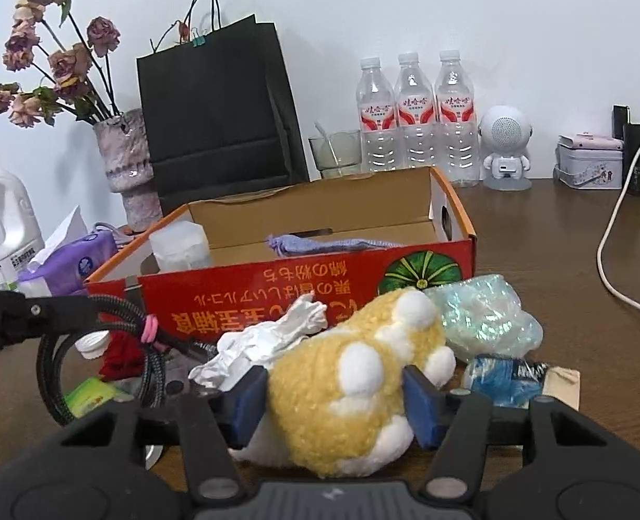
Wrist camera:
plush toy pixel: (354, 381)
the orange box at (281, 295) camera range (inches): 11.1
